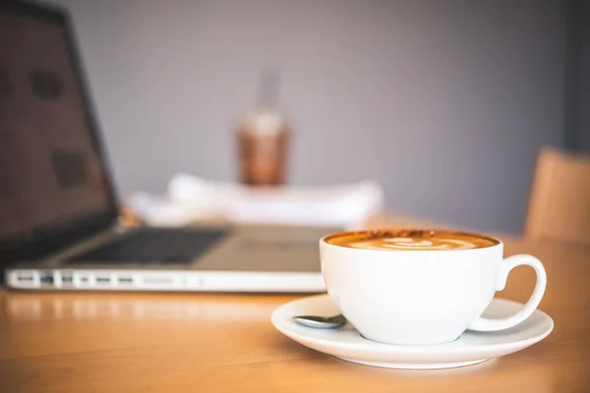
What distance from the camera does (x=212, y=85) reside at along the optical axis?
2.73 meters

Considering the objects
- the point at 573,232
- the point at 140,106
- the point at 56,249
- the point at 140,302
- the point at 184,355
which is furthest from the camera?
the point at 140,106

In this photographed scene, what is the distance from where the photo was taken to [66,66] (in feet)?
3.51

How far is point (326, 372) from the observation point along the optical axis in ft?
1.48

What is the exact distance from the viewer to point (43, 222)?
86 centimetres

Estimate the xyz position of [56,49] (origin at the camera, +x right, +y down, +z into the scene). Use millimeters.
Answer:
(-328, -202, 1044)

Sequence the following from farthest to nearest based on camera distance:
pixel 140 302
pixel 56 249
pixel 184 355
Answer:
pixel 56 249 → pixel 140 302 → pixel 184 355

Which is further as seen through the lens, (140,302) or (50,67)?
(50,67)

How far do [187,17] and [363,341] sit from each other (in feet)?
7.73

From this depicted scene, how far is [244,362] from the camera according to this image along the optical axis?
0.48m

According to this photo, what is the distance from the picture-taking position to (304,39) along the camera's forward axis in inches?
111

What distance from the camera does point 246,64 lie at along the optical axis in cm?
276

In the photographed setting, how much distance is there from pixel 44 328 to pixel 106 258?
0.20 metres

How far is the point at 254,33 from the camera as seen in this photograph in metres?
2.76

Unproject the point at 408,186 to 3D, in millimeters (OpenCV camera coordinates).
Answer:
(447, -41, 2984)

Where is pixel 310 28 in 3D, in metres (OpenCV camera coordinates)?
(0.06, -0.63, 2.81)

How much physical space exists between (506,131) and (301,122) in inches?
34.5

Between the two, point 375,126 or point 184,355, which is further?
point 375,126

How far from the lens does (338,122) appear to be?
2881 millimetres

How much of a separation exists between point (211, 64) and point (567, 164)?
175 cm

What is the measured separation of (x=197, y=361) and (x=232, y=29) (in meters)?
2.36

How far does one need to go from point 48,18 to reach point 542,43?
252cm
